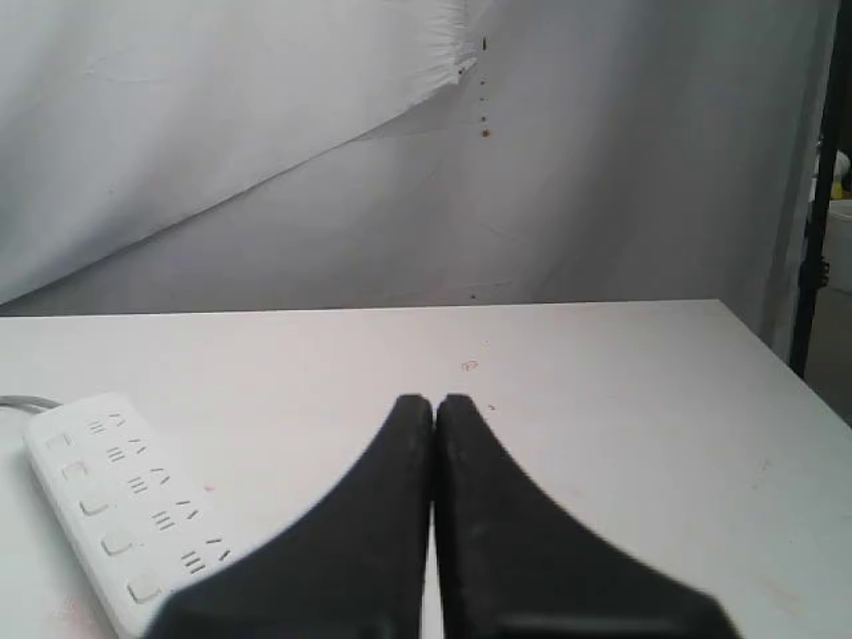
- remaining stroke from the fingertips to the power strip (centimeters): 19.6
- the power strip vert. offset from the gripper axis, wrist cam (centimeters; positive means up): -18.0
